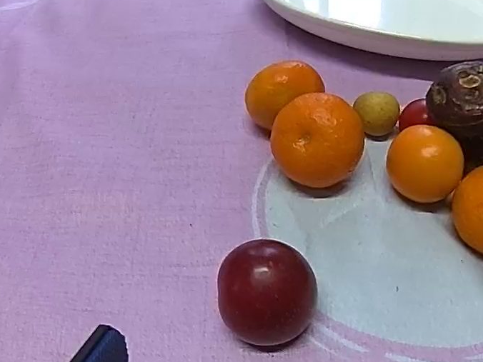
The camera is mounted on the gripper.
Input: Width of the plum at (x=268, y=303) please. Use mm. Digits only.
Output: 35
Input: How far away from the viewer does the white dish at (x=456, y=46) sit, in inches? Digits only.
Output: 10.2
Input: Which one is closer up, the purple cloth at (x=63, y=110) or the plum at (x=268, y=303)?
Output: plum
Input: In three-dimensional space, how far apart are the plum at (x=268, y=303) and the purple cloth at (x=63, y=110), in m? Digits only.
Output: 0.212
